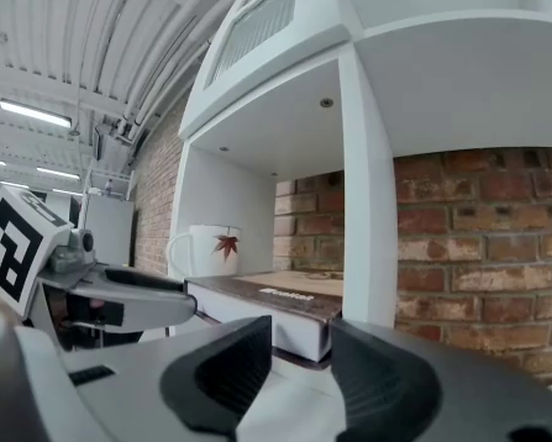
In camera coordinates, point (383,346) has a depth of 58mm.
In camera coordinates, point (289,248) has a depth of 504mm.
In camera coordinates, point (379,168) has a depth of 136mm.
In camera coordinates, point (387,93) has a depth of 165mm.
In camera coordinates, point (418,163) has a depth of 316mm.
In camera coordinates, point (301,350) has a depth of 95mm.
